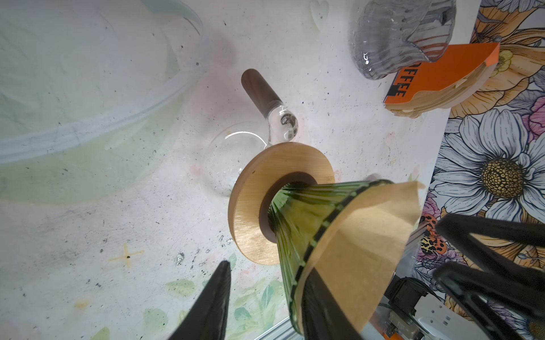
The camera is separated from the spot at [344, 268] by 136 millimetres.
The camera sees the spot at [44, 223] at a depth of 179 millimetres.
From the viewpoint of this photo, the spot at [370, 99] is 358 millimetres away.
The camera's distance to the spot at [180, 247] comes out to 251 millimetres.
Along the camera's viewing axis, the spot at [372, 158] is 413 millimetres out.
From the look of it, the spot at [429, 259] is 725 millimetres from the camera.
